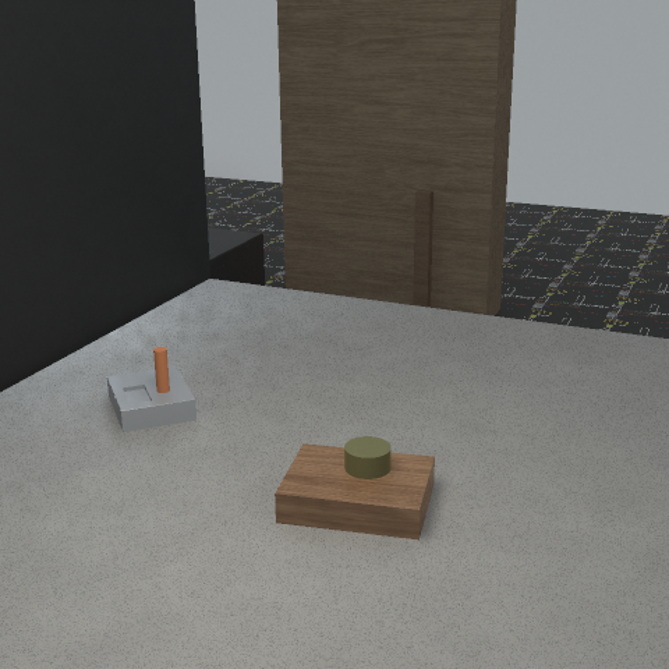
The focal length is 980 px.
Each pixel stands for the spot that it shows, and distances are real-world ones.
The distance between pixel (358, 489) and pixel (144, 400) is 328 mm.
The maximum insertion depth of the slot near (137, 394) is 5 mm.
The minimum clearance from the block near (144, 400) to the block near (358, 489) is 175 mm.
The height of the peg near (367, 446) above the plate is 22 mm.
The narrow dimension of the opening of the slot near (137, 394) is 26 mm.
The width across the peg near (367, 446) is 45 mm.
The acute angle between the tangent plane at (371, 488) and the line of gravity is 90°.
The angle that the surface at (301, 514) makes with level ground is 90°.
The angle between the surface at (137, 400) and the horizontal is 6°.
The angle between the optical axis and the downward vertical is 69°.
